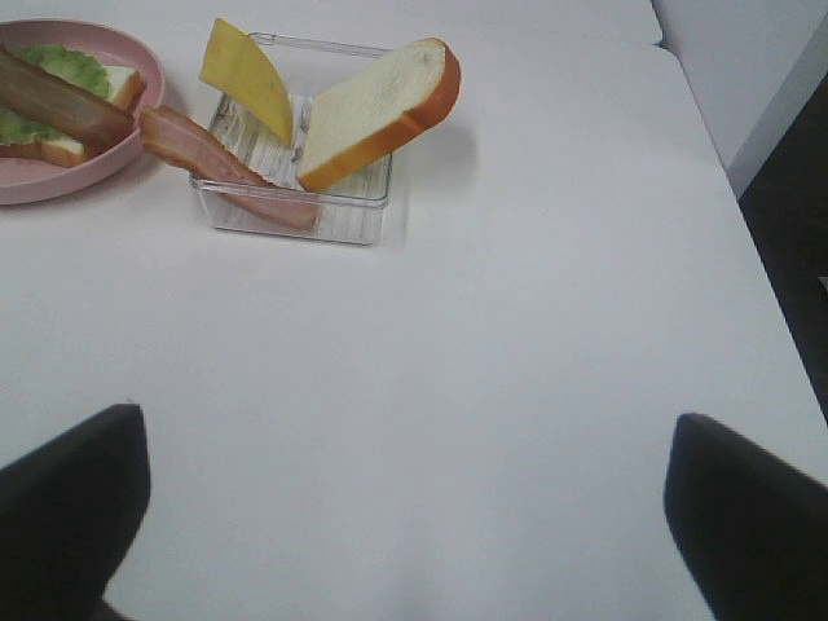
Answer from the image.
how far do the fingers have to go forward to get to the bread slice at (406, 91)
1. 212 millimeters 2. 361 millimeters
2
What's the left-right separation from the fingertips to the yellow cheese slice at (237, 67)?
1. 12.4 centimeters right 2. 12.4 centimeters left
2
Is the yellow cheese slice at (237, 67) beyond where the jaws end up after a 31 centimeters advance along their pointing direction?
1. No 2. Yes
2
